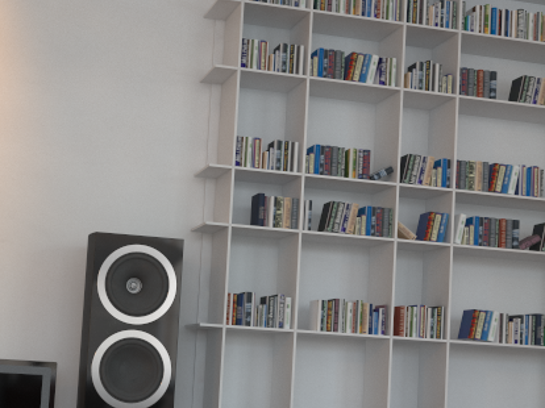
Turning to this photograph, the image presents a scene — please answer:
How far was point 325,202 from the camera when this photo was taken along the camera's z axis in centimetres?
410

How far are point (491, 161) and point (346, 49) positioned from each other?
0.68 meters

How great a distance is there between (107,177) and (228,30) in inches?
25.7

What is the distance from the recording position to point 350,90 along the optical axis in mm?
4019

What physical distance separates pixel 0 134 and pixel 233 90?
30.6 inches

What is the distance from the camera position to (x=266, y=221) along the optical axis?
3815mm

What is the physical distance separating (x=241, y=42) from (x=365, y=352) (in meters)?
1.15

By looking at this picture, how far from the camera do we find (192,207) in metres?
3.96

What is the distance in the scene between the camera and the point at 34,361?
3.55 m

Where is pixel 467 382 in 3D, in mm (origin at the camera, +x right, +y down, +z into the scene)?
(701, 641, 4163)

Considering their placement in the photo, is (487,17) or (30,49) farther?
(487,17)

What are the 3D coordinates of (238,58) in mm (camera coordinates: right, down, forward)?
(-110, -474, 3834)

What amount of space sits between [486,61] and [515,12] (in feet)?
0.80

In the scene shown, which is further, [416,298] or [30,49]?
[416,298]

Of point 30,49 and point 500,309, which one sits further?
point 500,309

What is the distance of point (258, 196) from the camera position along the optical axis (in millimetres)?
3814

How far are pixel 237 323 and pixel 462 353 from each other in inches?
36.1

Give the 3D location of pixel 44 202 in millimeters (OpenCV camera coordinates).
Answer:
(-751, -6, 3818)

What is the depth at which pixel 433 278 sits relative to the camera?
4.07 meters

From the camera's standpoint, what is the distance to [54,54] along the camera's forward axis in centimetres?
389

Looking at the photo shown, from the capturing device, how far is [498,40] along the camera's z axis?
163 inches
